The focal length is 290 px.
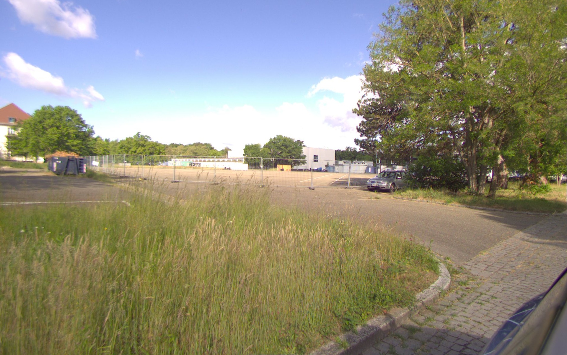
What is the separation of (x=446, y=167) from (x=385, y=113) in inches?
320

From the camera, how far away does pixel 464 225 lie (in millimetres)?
8217

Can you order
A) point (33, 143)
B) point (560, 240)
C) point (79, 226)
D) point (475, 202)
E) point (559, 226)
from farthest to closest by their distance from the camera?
point (33, 143) > point (475, 202) > point (559, 226) > point (560, 240) > point (79, 226)

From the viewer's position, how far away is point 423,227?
7.80 m

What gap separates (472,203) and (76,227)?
14.7m

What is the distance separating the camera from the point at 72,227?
4.24m

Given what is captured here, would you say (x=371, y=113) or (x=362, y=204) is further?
(x=371, y=113)

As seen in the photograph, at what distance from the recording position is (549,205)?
12.8 m

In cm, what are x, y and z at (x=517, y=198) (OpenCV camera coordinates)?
(1208, 118, 1488)

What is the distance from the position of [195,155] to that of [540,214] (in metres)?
19.2

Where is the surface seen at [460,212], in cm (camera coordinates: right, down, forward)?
(659, 136, 1068)

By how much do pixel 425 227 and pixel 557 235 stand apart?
322cm

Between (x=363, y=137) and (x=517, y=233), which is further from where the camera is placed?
(x=363, y=137)

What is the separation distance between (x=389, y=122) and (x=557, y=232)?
16.2m

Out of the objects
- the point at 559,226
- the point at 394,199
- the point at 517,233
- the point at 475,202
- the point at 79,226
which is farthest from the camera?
the point at 394,199

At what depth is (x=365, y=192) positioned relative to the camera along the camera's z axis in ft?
60.8

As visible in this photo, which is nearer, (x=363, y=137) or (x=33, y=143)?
(x=363, y=137)

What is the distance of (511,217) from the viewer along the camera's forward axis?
32.8 ft

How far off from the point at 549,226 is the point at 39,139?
254 feet

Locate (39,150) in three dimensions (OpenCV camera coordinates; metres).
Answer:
(-51.27, -4.94, 62.55)

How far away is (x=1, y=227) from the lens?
3.92 meters

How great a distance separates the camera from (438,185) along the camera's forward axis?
18.6 meters

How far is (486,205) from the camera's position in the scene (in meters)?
12.8
